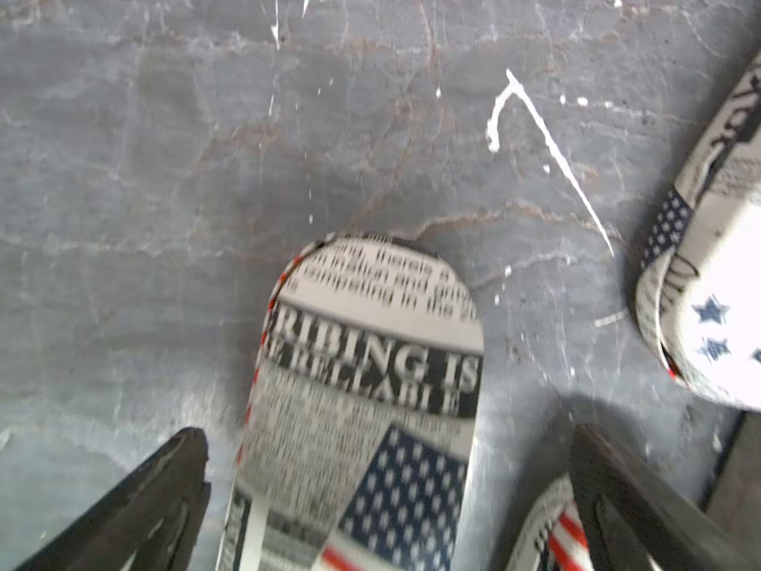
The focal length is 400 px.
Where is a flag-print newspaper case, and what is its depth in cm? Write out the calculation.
Pixel: (353, 458)
Edges: (248, 409), (470, 451)
Size in pixels = √((470 − 248)² + (451 − 409)²) = 226 px
True size ≈ 5.3 cm
Depth = focal length × true size ÷ size in pixels = 400 × 5.3 ÷ 226 = 9.4 cm
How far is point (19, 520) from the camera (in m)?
0.118
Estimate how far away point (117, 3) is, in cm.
11.6
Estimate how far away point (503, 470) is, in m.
0.137
